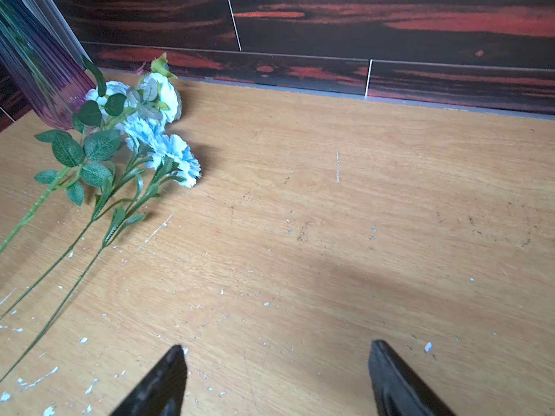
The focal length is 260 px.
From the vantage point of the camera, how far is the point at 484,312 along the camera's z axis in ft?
0.717

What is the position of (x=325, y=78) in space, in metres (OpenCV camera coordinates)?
(0.080, -0.205, 0.435)

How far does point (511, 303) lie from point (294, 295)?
18.3 cm

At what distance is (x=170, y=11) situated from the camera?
449 mm

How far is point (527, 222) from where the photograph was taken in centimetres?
26.1

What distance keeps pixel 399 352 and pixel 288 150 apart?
0.835 feet

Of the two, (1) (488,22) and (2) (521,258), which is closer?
(2) (521,258)

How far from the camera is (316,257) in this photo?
0.263 m

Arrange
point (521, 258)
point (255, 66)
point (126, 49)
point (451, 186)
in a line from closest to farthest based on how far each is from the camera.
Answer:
1. point (521, 258)
2. point (451, 186)
3. point (255, 66)
4. point (126, 49)

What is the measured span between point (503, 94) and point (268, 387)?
1.484 ft

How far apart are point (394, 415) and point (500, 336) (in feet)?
0.644

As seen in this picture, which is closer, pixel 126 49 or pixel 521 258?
pixel 521 258

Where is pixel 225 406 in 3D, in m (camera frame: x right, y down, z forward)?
(-0.041, 0.146, 0.199)

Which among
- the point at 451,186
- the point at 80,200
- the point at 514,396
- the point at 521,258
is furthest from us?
the point at 80,200

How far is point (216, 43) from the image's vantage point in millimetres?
462

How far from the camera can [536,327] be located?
0.209 m

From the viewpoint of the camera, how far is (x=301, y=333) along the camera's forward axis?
0.223 m

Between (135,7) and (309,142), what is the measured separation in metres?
0.418

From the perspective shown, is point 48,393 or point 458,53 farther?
point 458,53

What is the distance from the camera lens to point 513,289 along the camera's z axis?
227 millimetres

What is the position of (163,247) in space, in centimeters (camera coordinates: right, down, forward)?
(-13.2, 4.3, 29.0)

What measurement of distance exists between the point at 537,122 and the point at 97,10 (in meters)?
0.767

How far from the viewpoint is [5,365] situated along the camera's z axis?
234 mm
